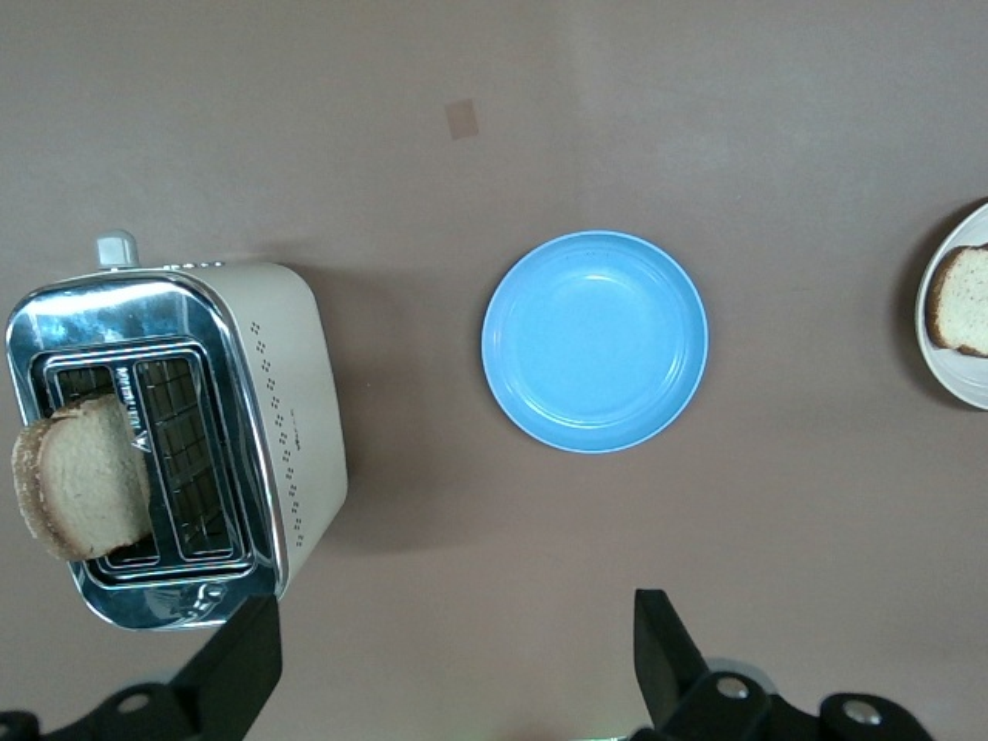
If I widen the canvas only on the side opposite where the toaster lies relative to the gripper, do I extend the right or left edge?
[A] left
[B] right

B

Does the toaster appear somewhere other than right of the photo's centre?
[A] no
[B] yes

B

